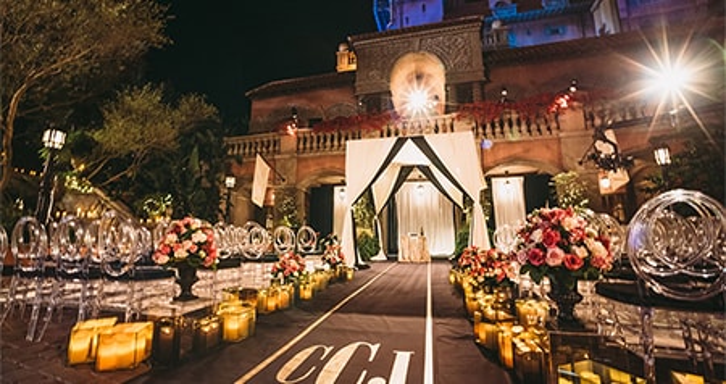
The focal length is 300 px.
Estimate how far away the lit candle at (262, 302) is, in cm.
308.2
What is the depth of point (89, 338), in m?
1.880
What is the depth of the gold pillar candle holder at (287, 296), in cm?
336.6
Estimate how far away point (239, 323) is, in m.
2.324
